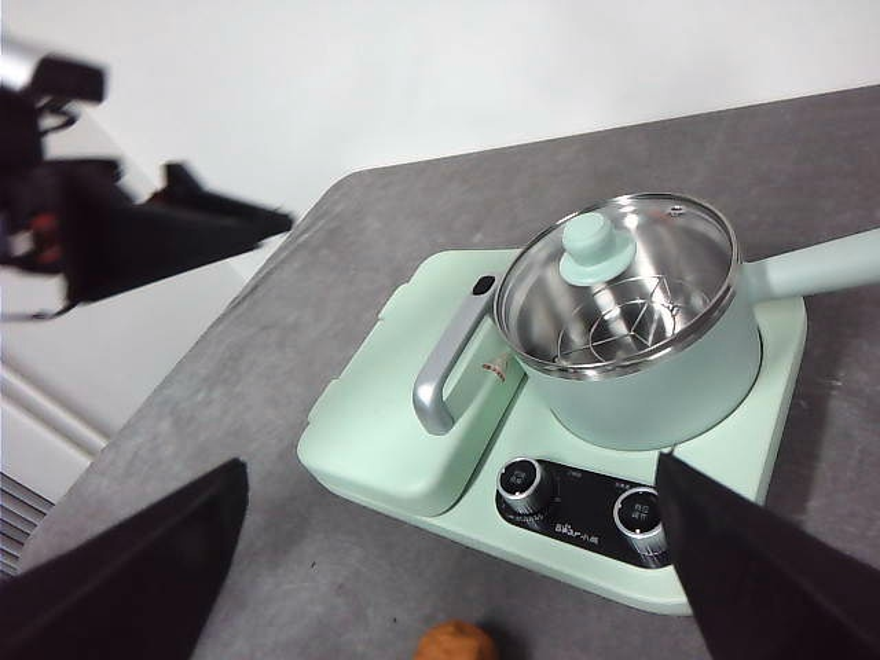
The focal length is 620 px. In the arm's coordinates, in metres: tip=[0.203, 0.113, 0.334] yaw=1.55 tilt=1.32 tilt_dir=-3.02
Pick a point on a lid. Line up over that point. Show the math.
Lid: pixel (627, 281)
Spot straight below the gripper: below the picture
Error right in the picture ≈ 0.041 m
Error up in the picture ≈ 0.251 m
Picture right, in the arm's axes = (cos(yaw), sin(yaw)) = (cos(1.55), sin(1.55)) = (0.021, 1.000)
Picture up, in the arm's axes = (-sin(yaw), cos(yaw)) = (-1.000, 0.021)
Move = error right · picture right + error up · picture up = 0.041 · (0.021, 1.000) + 0.251 · (-1.000, 0.021) = (-0.250, 0.046) m
Goal = tip + move = (0.203, 0.113) + (-0.250, 0.046) = (-0.047, 0.159) m
Distance to move = √((-0.250)² + 0.046²) = 0.254 m
Lined up before moving (within 0.02 m)? 0.254 ≥ 0.02, so no
